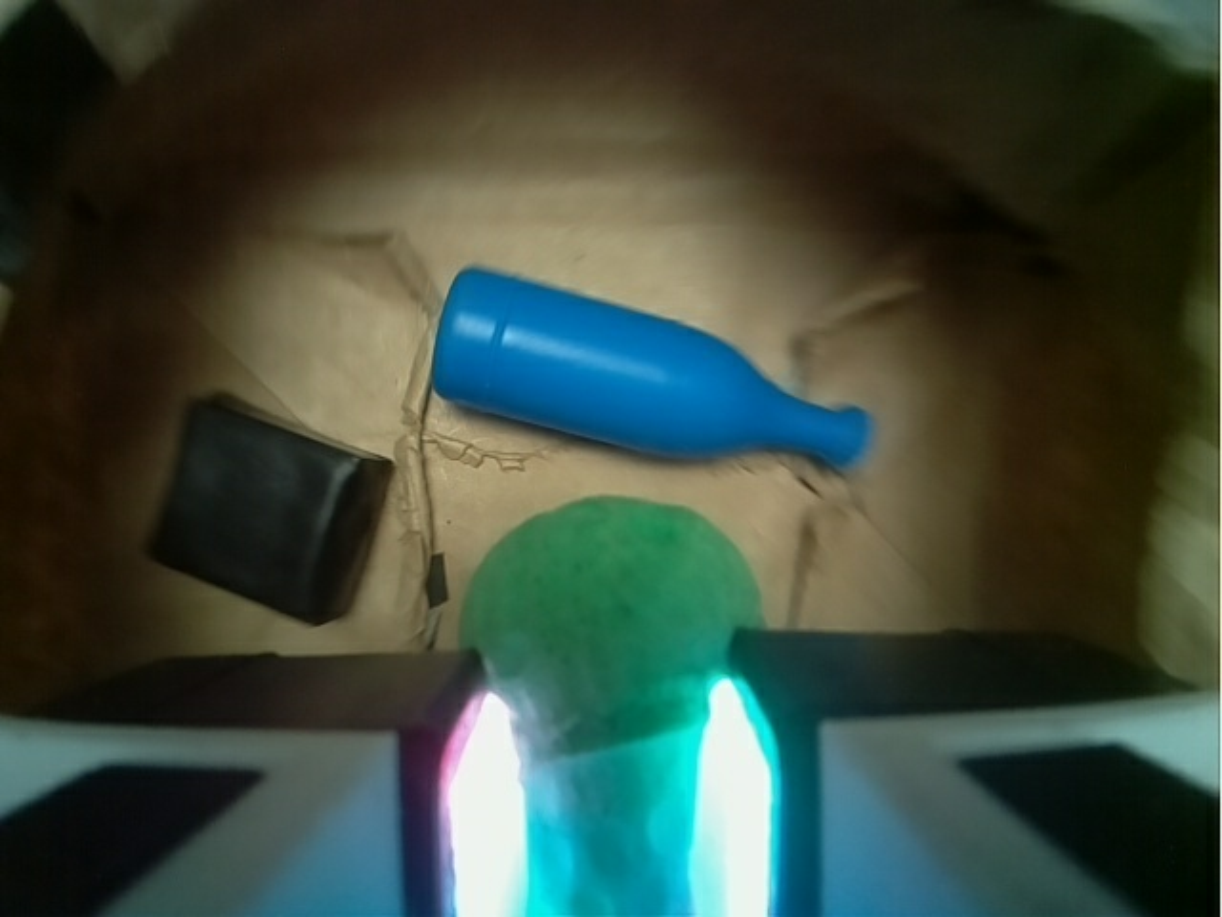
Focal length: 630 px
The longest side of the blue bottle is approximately twelve centimetres.
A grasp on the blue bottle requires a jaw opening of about three centimetres.
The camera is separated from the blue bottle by fifteen centimetres.
